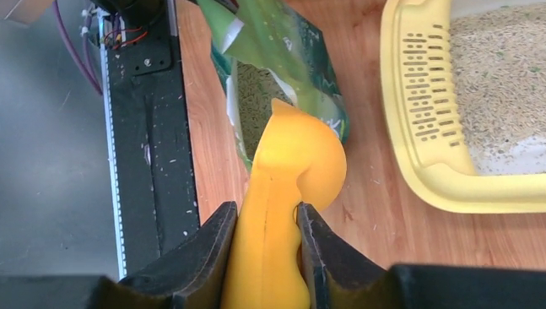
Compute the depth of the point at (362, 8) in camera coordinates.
51.5 centimetres.
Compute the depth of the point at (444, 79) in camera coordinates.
40.2 centimetres.
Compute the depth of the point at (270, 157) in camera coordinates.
16.3 centimetres.
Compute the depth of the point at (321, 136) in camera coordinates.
18.9 centimetres.
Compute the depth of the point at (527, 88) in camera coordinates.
45.2 centimetres.
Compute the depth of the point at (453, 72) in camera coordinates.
47.7 centimetres.
